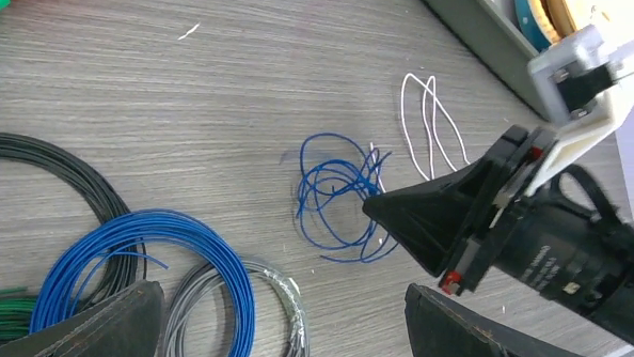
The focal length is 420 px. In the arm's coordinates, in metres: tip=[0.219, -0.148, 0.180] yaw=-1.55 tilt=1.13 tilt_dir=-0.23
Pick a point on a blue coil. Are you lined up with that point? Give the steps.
Blue coil: pixel (165, 227)
Spot straight below the gripper: (178, 306)
Gap right in the picture ≈ -0.014 m
Gap up in the picture ≈ 0.050 m
Picture right, in the arm's axes = (cos(yaw), sin(yaw)) = (cos(-1.55), sin(-1.55)) = (0.021, -1.000)
Picture up, in the arm's axes = (-sin(yaw), cos(yaw)) = (1.000, 0.021)
Move = gap right × picture right + gap up × picture up = -0.014 × (0.021, -1.000) + 0.050 × (1.000, 0.021) = (0.050, 0.015) m
Target = tip + move = (0.219, -0.148) + (0.050, 0.015) = (0.269, -0.133) m
Distance to move = √(0.050² + 0.015²) = 0.052 m
Lined up (within 0.02 m)? 0.052 ≥ 0.02, so no
